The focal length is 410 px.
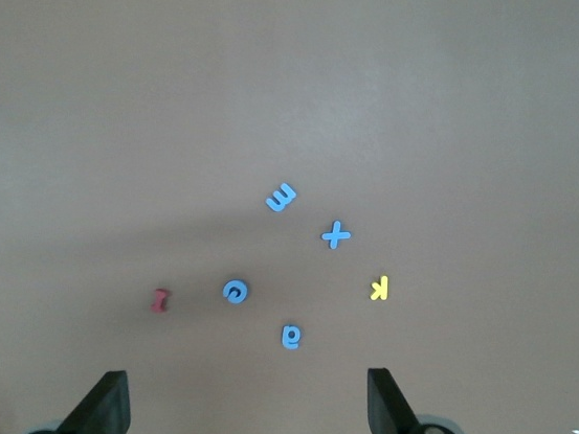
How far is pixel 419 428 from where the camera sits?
10.7 centimetres

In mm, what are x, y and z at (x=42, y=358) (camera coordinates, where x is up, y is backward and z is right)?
(-206, -566, -359)

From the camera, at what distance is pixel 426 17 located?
511 mm

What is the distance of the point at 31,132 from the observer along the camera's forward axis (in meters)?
0.521

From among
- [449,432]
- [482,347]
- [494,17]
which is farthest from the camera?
[482,347]

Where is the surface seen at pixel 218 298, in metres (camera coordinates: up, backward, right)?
(-0.114, -0.560, -0.100)

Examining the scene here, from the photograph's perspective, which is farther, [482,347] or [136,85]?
[482,347]

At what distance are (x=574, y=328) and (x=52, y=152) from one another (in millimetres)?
755

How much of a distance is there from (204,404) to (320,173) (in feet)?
1.227

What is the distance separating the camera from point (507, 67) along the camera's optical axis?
1.711ft

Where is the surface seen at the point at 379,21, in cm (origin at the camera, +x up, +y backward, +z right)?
(24.3, -51.1, 11.2)

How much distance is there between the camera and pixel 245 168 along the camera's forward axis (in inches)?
21.06

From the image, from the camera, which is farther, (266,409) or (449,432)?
(266,409)

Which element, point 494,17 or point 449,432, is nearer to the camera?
point 449,432

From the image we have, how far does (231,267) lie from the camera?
0.555 m

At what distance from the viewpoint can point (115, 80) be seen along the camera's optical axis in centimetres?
51.4

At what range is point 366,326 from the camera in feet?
1.866

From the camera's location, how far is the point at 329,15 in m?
0.509

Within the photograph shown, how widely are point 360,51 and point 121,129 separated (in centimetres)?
32.2

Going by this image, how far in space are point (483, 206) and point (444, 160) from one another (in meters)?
0.082

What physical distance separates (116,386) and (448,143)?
1.654ft

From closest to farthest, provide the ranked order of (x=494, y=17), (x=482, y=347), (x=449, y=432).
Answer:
(x=449, y=432), (x=494, y=17), (x=482, y=347)

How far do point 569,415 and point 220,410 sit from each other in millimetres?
509
